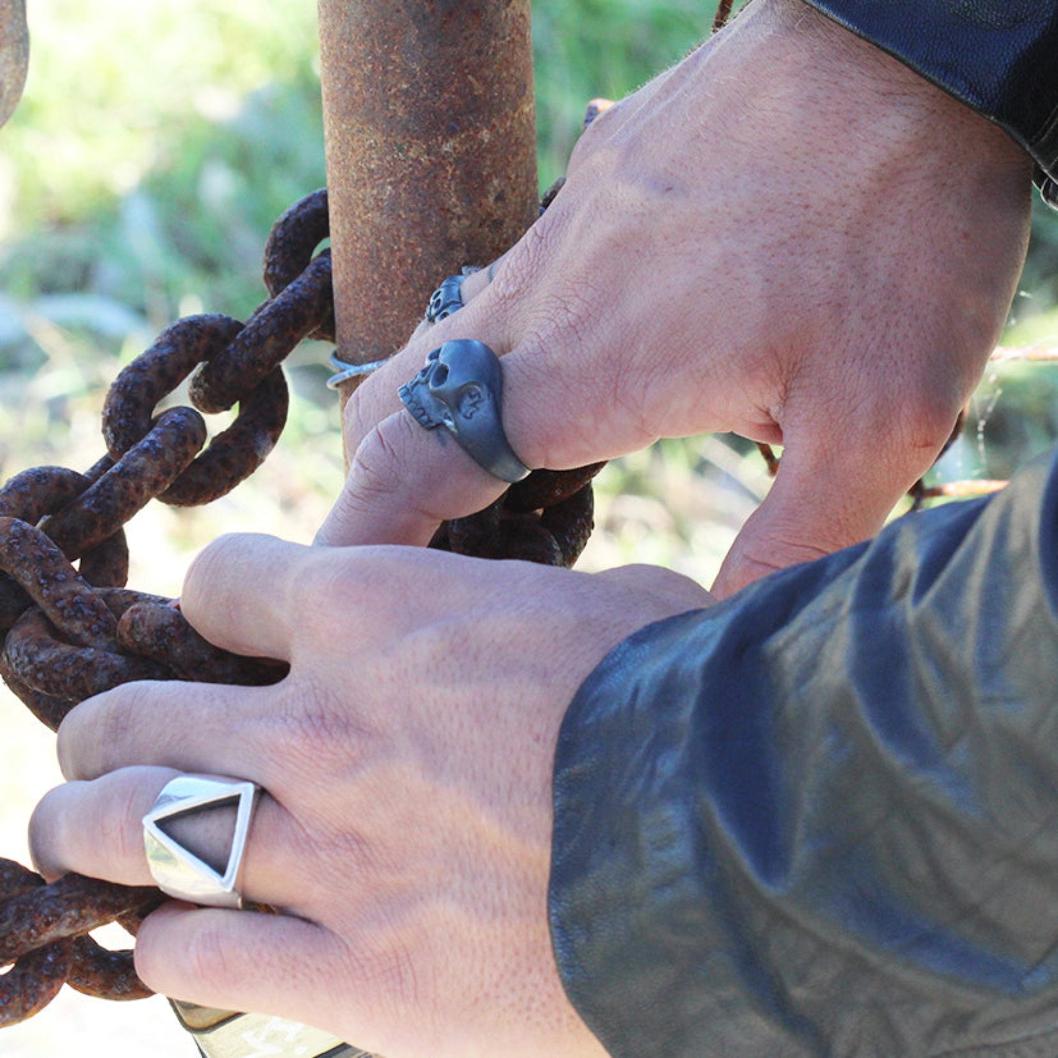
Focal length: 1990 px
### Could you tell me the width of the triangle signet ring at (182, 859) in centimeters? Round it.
2 cm

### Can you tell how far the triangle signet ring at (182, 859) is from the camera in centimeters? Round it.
32 cm

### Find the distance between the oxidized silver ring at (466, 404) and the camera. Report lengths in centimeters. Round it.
37 cm

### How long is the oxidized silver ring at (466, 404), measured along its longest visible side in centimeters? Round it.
3 cm

